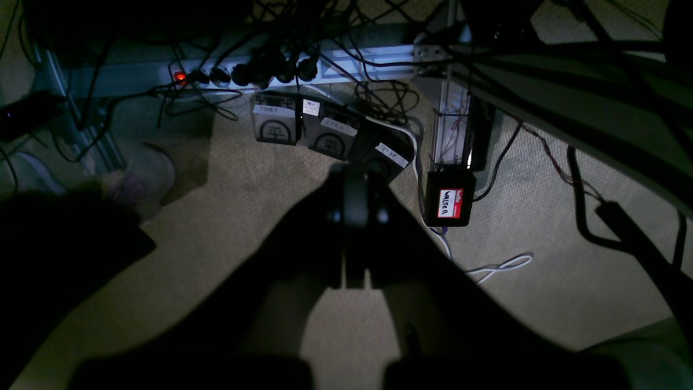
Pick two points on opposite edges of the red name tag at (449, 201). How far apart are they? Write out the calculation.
Physical size ≈ 6.7 cm
Edge pixels: (448, 217), (451, 188)
Size in the image = √((451 − 448)² + (217 − 188)²) = 29 px
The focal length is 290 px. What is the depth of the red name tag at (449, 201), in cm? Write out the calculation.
Depth = focal length × physical size ÷ size in the image = 290 × 6.7 ÷ 29 = 67.0 cm
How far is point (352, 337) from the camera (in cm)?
96.4
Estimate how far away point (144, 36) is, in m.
0.543
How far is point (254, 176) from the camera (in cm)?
74.0
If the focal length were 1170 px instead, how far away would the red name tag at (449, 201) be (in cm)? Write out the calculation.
Depth = focal length × physical size ÷ size in the image = 1170 × 6.7 ÷ 29 = 270.3 cm
